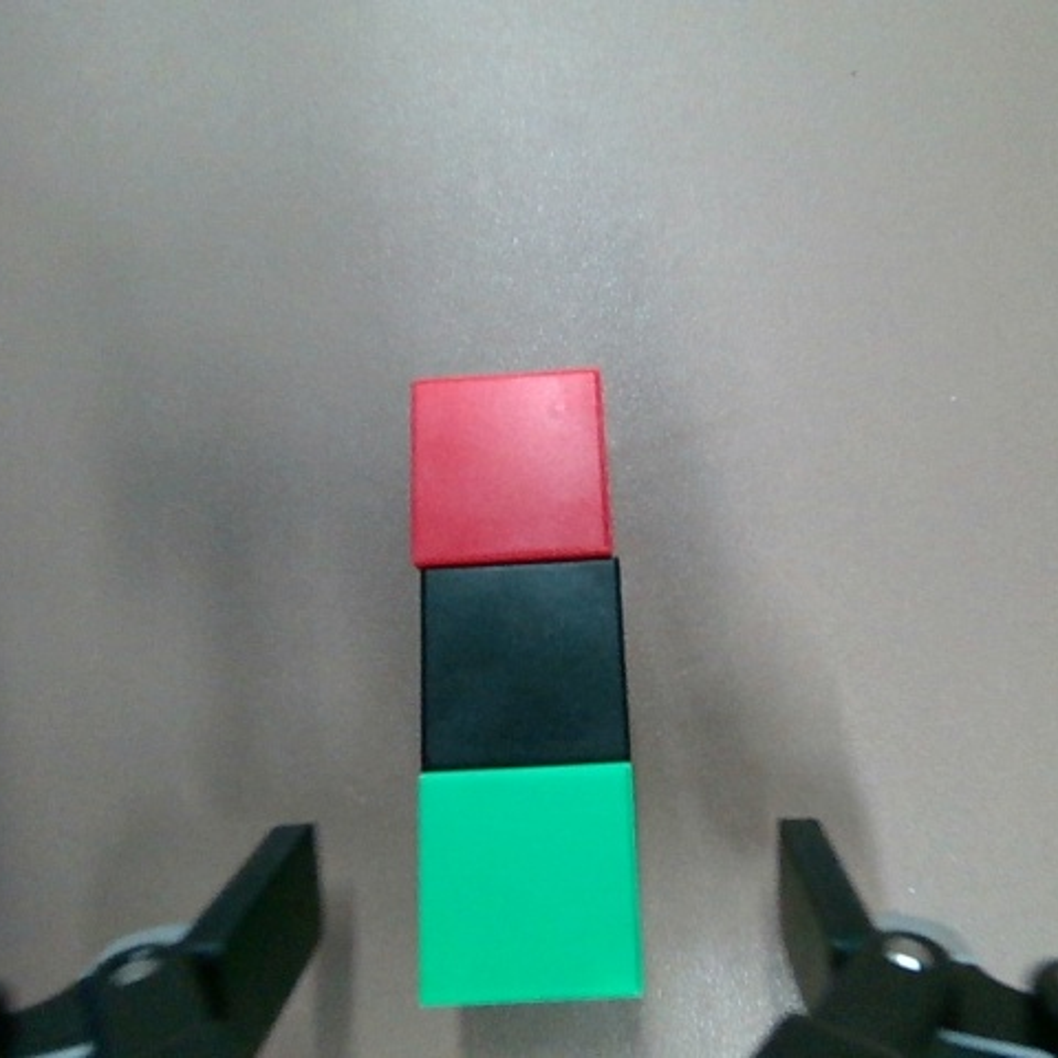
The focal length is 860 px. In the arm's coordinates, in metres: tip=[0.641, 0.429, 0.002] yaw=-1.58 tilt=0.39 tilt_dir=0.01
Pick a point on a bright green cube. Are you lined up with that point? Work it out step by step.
Bright green cube: pixel (527, 849)
Where the gripper would land: (548, 842)
Gap right in the image: about -0.001 m
Gap up in the image: about 0.002 m
Image right, in the arm's axes = (cos(yaw), sin(yaw)) = (cos(-1.58), sin(-1.58)) = (-0.009, -1.000)
Image up, in the arm's axes = (-sin(yaw), cos(yaw)) = (1.000, -0.009)
Move = gap right * image right + gap up * image up = -0.001 * (-0.009, -1.000) + 0.002 * (1.000, -0.009) = (0.002, 0.001) m
New position = tip + move = (0.641, 0.429) + (0.002, 0.001) = (0.643, 0.430) m
Distance to move = sqrt(0.002^2 + 0.001^2) = 0.002 m
Lined up (within 0.02 m)? 0.002 < 0.02, so yes
